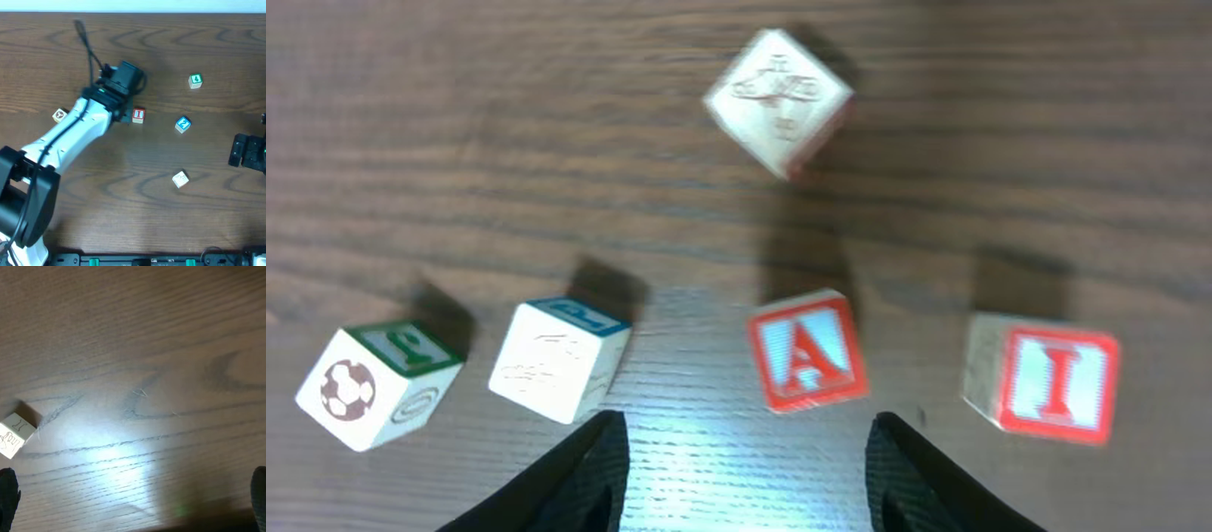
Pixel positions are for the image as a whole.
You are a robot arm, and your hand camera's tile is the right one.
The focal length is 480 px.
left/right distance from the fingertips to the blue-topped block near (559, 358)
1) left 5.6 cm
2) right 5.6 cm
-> 1
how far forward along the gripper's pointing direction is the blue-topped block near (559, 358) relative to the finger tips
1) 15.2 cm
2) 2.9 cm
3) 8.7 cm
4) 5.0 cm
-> 4
